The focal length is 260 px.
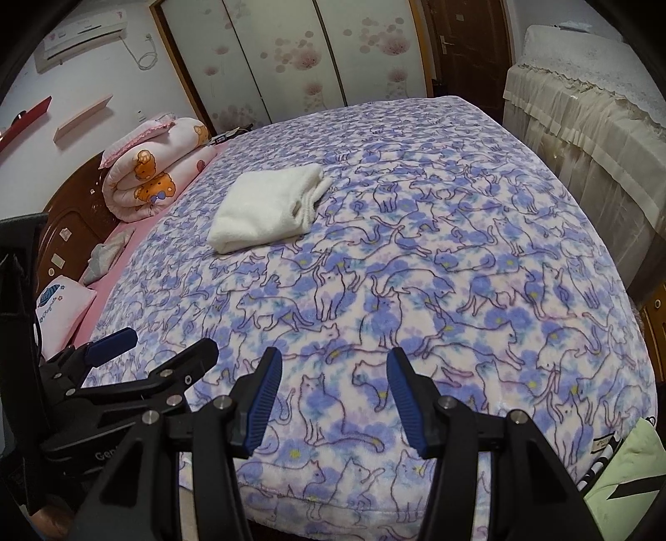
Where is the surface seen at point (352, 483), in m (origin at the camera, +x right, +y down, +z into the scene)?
(0.022, 0.241, 0.243)

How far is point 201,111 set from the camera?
177.5 centimetres

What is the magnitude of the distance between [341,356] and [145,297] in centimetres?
58.8

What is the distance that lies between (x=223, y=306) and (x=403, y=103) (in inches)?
52.76

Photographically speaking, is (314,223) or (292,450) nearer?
(292,450)

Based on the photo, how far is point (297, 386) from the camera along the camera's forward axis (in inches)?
13.58

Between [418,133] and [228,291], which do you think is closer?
[228,291]

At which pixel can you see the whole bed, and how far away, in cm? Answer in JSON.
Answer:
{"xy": [416, 258], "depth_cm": 43.6}

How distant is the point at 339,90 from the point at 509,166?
5.671 feet

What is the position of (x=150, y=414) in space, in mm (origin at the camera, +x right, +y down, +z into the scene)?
(-67, 47, 67)

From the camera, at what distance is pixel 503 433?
0.211ft

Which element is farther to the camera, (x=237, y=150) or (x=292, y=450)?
(x=237, y=150)

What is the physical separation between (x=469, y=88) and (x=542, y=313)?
8.516 feet

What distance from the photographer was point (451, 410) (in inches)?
2.97

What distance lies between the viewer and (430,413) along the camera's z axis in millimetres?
78

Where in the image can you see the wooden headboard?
(71, 208)

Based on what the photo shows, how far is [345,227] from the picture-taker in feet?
1.728

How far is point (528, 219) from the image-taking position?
0.398 metres

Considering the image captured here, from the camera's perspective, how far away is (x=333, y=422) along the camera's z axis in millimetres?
302
